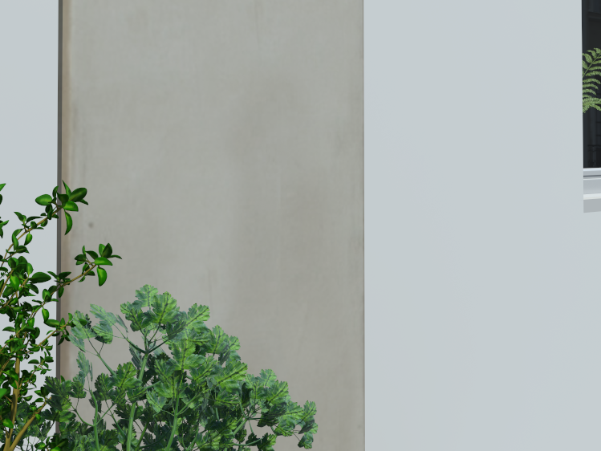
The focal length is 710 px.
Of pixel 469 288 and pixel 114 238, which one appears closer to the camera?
pixel 114 238

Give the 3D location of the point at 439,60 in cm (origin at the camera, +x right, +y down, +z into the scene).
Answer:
(35, -41, 174)

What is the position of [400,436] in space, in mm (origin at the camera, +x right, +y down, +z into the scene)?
(239, 498, 1785)

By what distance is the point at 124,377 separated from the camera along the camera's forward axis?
0.37 m

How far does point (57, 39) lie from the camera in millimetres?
1250

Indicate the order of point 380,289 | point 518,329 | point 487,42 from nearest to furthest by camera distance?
1. point 380,289
2. point 487,42
3. point 518,329

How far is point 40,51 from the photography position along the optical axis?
1238mm

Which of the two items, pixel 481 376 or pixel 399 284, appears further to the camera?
pixel 481 376

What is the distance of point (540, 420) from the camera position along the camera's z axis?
205 cm

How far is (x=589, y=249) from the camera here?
2.11 metres

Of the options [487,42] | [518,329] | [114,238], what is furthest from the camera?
[518,329]

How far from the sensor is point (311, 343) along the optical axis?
151 cm

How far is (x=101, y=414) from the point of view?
50.7 inches

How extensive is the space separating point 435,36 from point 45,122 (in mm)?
968

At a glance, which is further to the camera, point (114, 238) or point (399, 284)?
point (399, 284)

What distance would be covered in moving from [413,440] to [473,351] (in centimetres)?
27

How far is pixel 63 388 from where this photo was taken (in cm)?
36

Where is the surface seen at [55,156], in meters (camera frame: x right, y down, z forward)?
(-0.45, -0.13, 1.28)

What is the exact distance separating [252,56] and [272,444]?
102 cm

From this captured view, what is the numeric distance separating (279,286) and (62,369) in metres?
0.44

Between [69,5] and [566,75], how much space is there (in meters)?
1.43

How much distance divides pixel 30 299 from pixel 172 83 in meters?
0.46

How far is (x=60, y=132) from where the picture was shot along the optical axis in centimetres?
120
